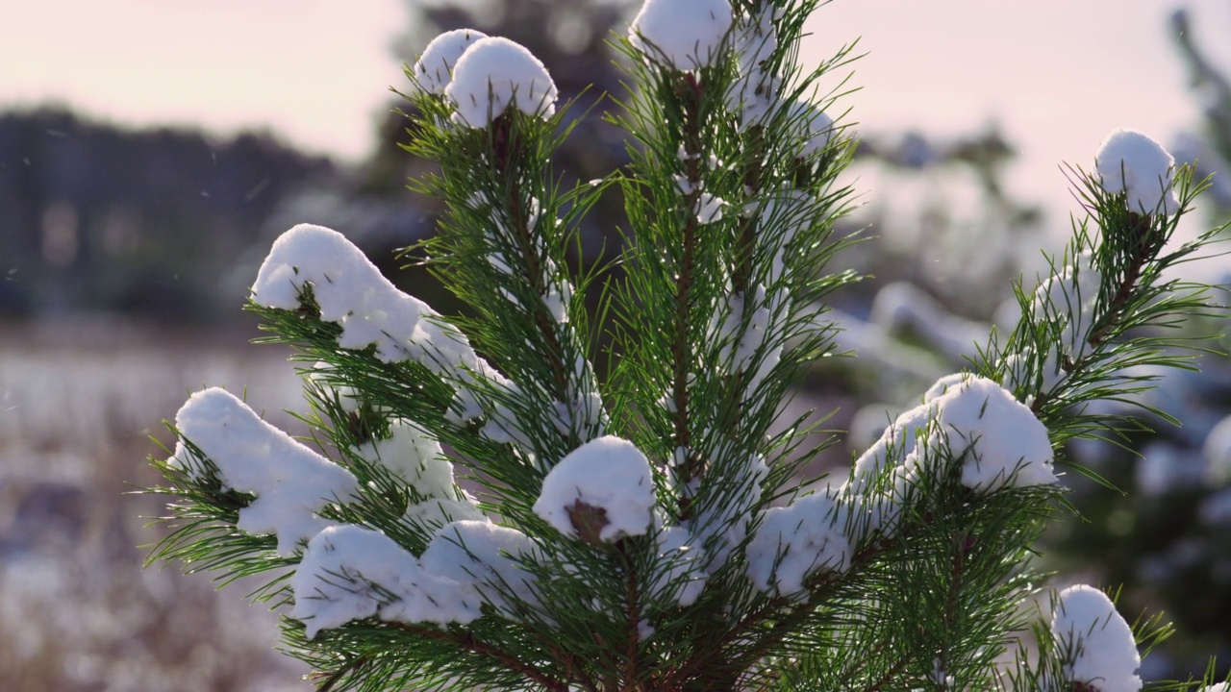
How much distance separates the camera from the snow clump located at (x=356, y=298)? Tell me briefly. Answer: The snow clump located at (x=356, y=298) sits about 64.5 centimetres away.
From the camera, how far is the point at (x=1004, y=498)? Tell me briefly. Answer: 58.8 centimetres.
Give me the direct distance from the snow clump located at (x=356, y=298) to the point at (x=1004, y=444). Tell me briefly. Answer: ~34.3 centimetres
The point at (x=766, y=157) is how far from the camera? Tell me briefly. Answer: About 65.3 centimetres.
what depth is the point at (x=986, y=467) at
Tell me briefly. Answer: Around 57.8 centimetres.
